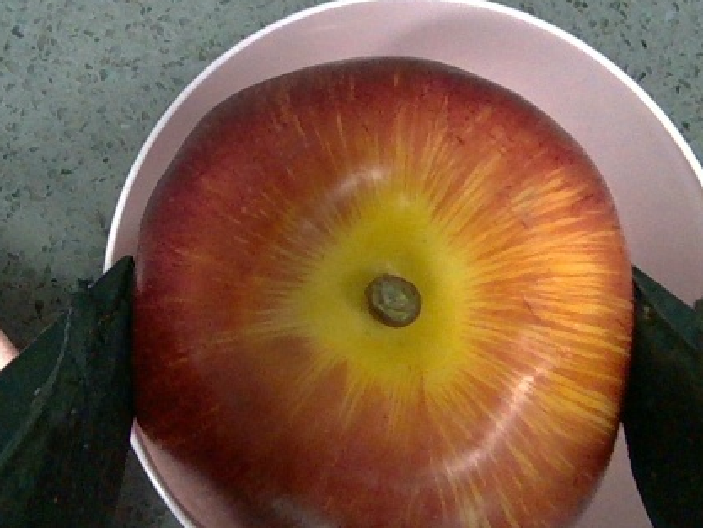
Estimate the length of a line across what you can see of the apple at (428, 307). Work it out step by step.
Actual span ≈ 6.3 cm
Endpoints: (135, 307), (631, 307)
Span in pixels = 631 − 135 = 496 px
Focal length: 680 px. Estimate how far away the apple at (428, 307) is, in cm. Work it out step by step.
Depth = focal length × actual span / span in pixels = 680 × 6.3 / 496 = 8.6 cm
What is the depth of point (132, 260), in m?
0.095
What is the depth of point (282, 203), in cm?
8.3
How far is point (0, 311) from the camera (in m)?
0.165
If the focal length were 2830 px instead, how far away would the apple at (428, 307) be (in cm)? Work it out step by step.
Depth = focal length × actual span / span in pixels = 2830 × 6.3 / 496 = 35.9 cm
